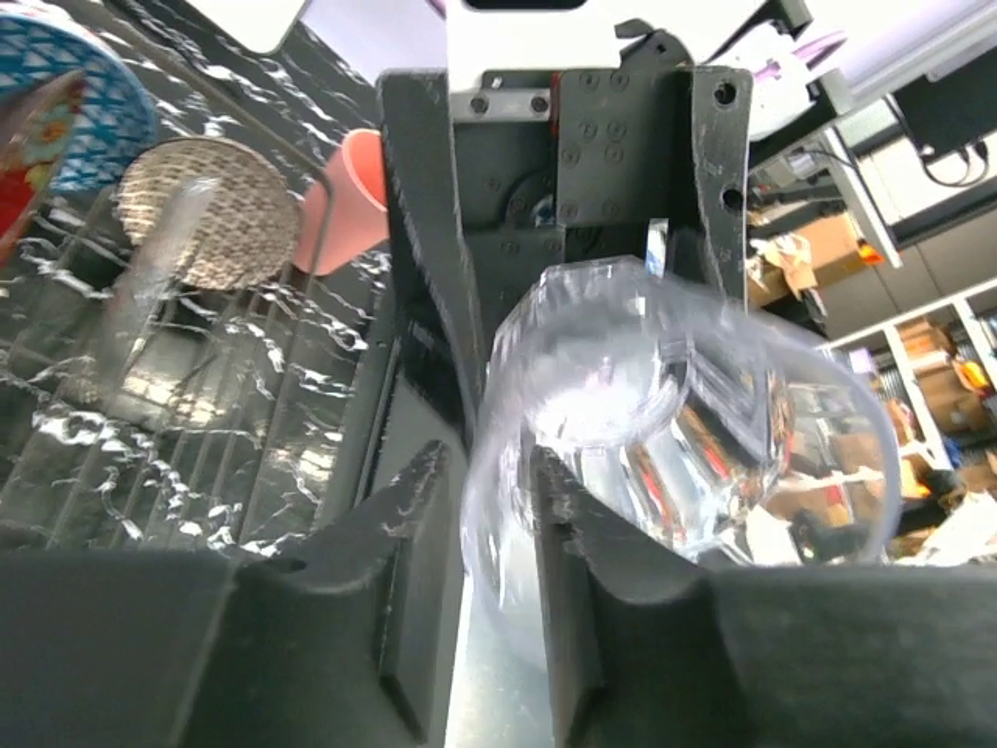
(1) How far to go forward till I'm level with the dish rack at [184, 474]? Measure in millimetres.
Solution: 141 mm.
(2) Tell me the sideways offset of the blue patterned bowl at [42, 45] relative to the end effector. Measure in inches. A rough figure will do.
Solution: 10 in left.
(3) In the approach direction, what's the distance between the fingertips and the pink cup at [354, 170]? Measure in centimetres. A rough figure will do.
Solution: 40 cm.
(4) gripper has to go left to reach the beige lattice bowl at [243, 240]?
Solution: Yes.
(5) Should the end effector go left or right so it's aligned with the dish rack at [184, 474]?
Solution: Left.
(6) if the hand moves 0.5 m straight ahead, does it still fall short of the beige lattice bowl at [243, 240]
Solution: No.
